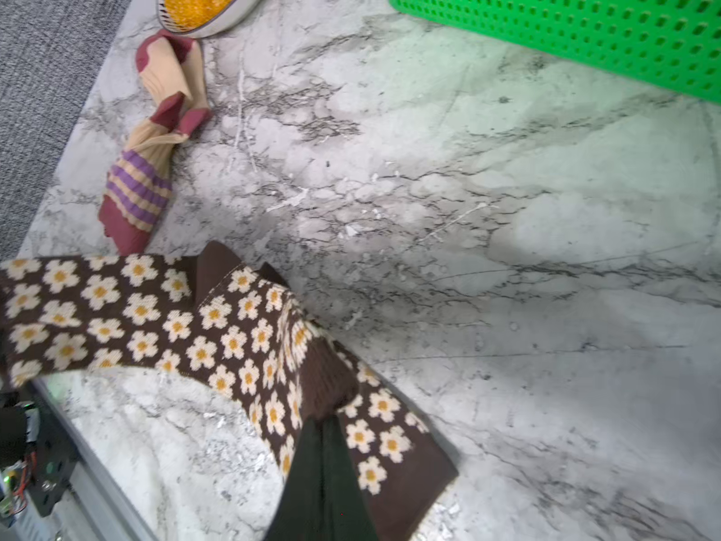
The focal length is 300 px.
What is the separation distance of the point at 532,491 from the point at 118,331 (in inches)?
11.26

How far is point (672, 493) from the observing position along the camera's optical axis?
174 mm

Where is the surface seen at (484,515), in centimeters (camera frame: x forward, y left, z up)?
(19.2, -7.1, -13.4)

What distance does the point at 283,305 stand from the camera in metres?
0.233

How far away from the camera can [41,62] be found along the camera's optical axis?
1.437 ft

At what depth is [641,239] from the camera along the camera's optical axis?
7.89 inches

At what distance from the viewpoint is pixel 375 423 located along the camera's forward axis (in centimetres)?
20.8

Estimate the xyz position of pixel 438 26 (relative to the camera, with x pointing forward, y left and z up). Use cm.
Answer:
(27.5, -6.7, 20.2)

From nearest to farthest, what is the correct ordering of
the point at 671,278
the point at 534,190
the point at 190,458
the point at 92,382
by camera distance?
the point at 671,278
the point at 534,190
the point at 190,458
the point at 92,382

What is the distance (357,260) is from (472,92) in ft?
0.508

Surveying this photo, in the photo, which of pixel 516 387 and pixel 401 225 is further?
pixel 401 225

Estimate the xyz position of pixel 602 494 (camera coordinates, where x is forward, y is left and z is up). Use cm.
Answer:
(18.1, -12.5, -11.0)

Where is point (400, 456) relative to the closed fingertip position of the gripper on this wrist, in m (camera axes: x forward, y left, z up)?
(0.105, -0.036, -0.062)

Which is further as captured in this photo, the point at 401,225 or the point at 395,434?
the point at 401,225

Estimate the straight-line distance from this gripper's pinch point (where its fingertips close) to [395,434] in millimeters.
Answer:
125

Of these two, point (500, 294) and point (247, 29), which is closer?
point (500, 294)

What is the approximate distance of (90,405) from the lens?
0.315 meters

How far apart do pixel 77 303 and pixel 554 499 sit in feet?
1.047

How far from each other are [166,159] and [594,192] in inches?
16.04

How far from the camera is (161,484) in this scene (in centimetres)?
26.3

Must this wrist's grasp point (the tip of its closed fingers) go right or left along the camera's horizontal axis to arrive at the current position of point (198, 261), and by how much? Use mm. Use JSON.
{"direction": "left", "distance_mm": 132}

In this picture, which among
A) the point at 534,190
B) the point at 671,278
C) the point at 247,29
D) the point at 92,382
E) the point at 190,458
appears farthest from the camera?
the point at 247,29

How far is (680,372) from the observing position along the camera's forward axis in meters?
0.183

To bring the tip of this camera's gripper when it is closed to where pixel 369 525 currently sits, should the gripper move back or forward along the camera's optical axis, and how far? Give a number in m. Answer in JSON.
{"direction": "back", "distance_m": 0.037}

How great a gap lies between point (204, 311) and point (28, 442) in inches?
12.68

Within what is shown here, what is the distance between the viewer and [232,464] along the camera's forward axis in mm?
246

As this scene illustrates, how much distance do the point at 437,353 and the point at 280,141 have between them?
9.59 inches
